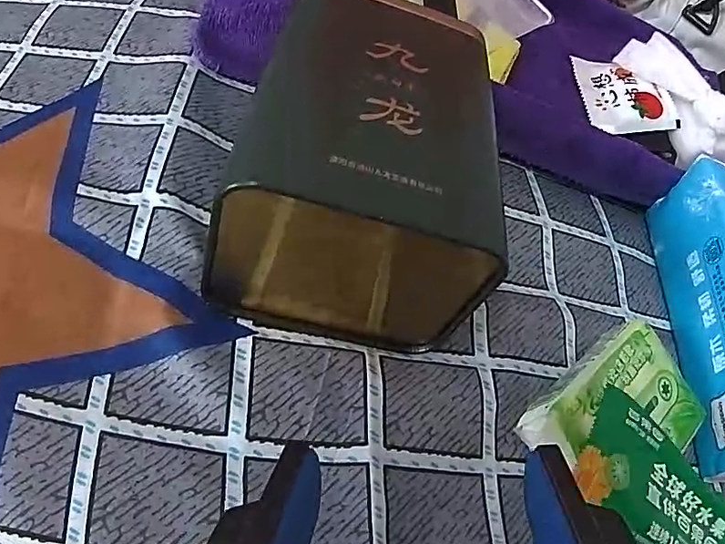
To look directly at the sachet @ (668, 487), should a person sharing the camera's viewpoint turn right or left?
a: right
b: left
Answer:
a
In normalised coordinates running from -1 at the right edge to +1 at the left edge, is the sachet @ (668, 487)'s horizontal coordinate negative or positive?
a: positive
b: negative
Answer:
b
